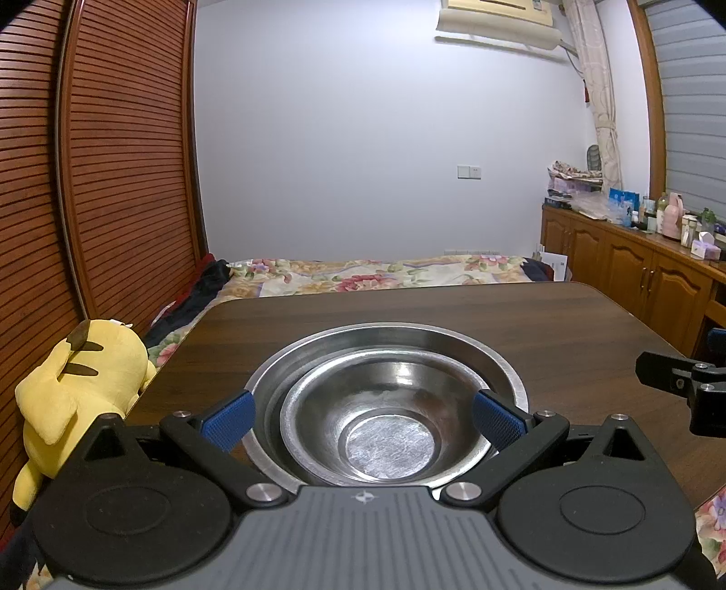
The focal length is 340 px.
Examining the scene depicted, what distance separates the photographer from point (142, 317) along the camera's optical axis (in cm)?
92.4

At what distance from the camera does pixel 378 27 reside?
165.4 cm

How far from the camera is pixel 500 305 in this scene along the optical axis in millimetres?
485

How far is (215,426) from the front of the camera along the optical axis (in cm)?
10.8

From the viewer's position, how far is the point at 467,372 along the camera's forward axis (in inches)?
9.01

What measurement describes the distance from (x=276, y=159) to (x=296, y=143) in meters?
0.173

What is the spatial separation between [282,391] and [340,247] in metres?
2.142

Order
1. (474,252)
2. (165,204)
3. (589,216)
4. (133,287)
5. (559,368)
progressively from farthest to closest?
1. (474,252)
2. (589,216)
3. (165,204)
4. (133,287)
5. (559,368)

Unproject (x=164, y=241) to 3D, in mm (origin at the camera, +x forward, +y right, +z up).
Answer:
(1056, -733, 272)

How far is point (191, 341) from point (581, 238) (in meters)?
2.099

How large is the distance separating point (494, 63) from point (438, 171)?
3.152ft

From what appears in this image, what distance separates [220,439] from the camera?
0.109 m

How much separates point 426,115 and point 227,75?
1417 millimetres

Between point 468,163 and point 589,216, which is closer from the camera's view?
point 589,216

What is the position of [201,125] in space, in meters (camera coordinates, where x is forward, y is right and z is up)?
(1.899, -1.161, 1.338)

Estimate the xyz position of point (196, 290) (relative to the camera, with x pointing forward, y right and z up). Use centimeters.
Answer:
(119.1, -65.7, 10.1)

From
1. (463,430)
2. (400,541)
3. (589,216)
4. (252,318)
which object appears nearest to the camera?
(400,541)

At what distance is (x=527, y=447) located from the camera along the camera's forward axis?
0.077 meters

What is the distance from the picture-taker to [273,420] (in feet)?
0.680

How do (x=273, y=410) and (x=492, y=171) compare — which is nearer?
(x=273, y=410)

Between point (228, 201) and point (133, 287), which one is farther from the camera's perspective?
point (228, 201)

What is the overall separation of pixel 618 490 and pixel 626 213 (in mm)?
1962

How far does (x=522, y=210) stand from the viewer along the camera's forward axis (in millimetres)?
2192
